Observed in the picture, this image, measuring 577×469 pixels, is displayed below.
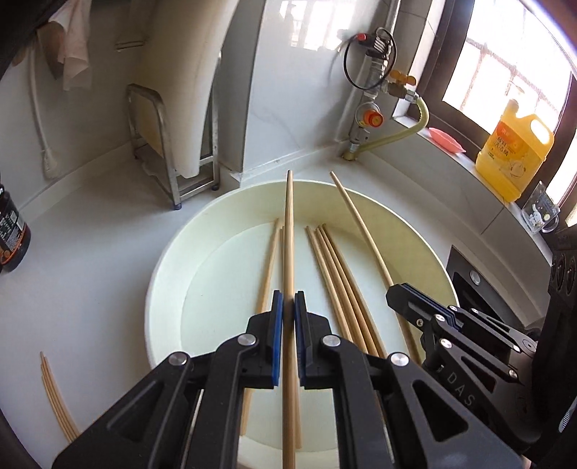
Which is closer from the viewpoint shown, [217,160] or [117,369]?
[117,369]

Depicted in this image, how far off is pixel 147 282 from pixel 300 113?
0.328 meters

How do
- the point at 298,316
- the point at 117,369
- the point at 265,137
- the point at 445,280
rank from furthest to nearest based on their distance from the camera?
1. the point at 265,137
2. the point at 445,280
3. the point at 117,369
4. the point at 298,316

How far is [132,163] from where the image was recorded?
353 millimetres

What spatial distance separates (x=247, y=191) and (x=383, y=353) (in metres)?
0.218

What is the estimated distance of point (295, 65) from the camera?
0.228m

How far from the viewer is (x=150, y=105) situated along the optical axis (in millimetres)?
201

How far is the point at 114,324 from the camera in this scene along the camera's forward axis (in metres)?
0.178

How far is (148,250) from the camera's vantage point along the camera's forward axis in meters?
0.248

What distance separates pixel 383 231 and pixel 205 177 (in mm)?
272

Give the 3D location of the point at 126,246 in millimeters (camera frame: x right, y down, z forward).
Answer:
(-219, 5, 242)

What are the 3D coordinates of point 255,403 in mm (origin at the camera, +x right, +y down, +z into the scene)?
(-27, 134, 147)

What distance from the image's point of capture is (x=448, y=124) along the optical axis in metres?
0.393

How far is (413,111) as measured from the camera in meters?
0.433

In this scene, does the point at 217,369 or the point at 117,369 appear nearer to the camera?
the point at 217,369

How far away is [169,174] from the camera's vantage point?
0.247m

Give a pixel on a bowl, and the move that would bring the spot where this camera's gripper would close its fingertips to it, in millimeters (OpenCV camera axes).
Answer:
(173, 248), offset (-95, -29, 35)

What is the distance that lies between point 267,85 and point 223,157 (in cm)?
12.6
